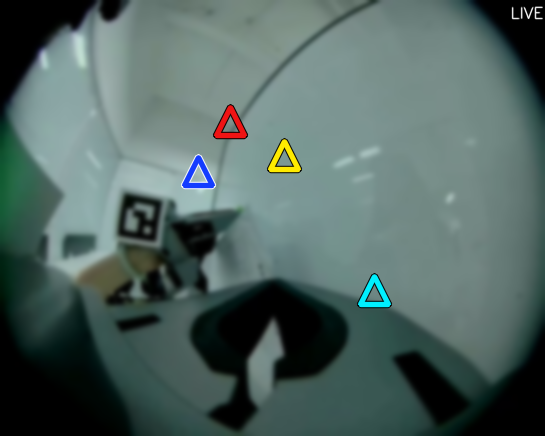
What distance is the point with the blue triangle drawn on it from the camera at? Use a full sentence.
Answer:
The distance between the lens and the point with the blue triangle drawn on it is 7.5 feet.
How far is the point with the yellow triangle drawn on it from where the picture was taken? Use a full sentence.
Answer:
The point with the yellow triangle drawn on it appears at a camera distance of 0.6 feet.
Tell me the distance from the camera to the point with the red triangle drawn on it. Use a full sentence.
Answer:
The picture puts the point with the red triangle drawn on it at a depth of 8.0 feet.
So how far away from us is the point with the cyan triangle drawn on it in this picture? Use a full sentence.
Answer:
The picture puts the point with the cyan triangle drawn on it at a depth of 0.2 feet.
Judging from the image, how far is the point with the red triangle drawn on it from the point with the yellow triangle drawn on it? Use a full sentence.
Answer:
Taking depth into account, the point with the red triangle drawn on it and the point with the yellow triangle drawn on it are 10.6 feet apart.
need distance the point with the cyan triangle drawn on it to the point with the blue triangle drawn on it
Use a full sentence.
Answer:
The Euclidean distance from the point with the cyan triangle drawn on it to the point with the blue triangle drawn on it measures 9.4 feet.
